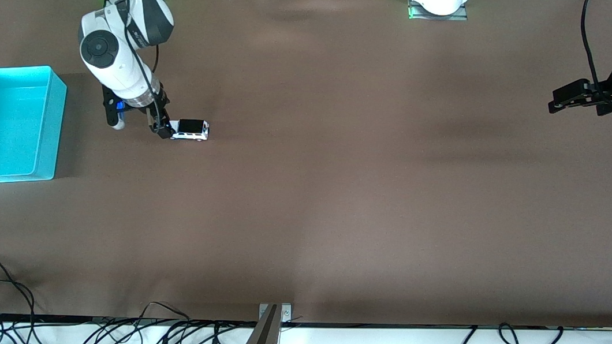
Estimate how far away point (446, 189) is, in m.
1.063
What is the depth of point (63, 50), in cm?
120.5
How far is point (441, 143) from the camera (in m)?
1.104
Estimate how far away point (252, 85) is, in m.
1.168
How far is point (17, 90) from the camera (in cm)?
116.0
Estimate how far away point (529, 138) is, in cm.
111.2
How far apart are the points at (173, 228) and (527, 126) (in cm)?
107.2
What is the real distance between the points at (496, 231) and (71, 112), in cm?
127.1
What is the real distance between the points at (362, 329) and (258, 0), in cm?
103.1
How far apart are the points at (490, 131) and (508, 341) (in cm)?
56.2
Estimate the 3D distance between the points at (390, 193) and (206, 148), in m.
0.540
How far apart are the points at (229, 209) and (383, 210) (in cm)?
42.5
